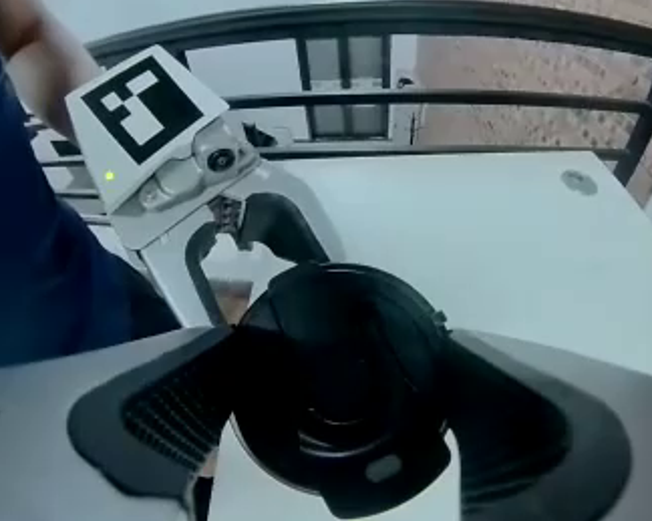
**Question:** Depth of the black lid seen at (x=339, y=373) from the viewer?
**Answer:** 11.0 centimeters

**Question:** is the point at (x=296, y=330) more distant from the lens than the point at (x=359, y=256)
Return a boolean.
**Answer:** False

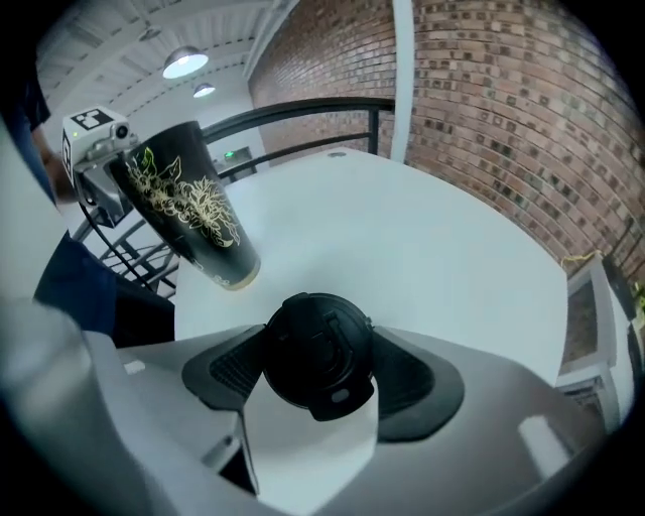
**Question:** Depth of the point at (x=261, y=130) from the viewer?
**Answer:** 300.3 centimeters

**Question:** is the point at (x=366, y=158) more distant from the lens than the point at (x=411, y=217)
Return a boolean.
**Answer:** True

